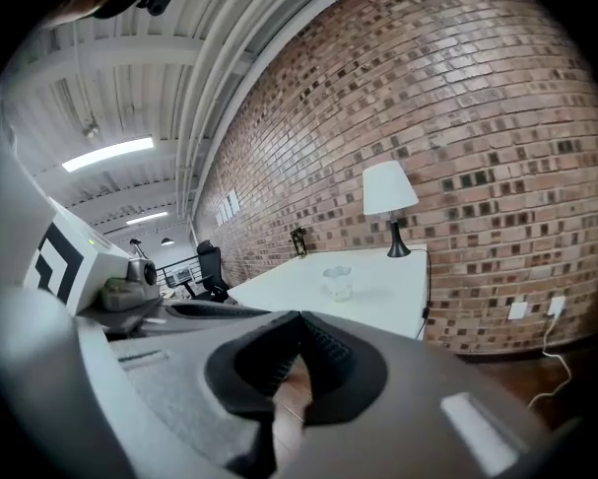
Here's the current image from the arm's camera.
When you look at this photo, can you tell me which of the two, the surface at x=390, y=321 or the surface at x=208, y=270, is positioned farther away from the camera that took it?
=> The surface at x=208, y=270
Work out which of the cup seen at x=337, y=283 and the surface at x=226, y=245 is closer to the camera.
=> The cup seen at x=337, y=283
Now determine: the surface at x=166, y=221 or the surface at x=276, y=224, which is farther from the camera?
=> The surface at x=166, y=221
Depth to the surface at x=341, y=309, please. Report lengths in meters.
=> ~0.356 m
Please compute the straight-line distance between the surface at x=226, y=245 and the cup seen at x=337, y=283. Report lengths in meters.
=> ~2.594 m
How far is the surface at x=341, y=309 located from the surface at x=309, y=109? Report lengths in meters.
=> ~1.055 m
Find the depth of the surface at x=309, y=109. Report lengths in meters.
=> ~0.740 m
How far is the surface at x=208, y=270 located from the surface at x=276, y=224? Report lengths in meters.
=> ~1.230 m
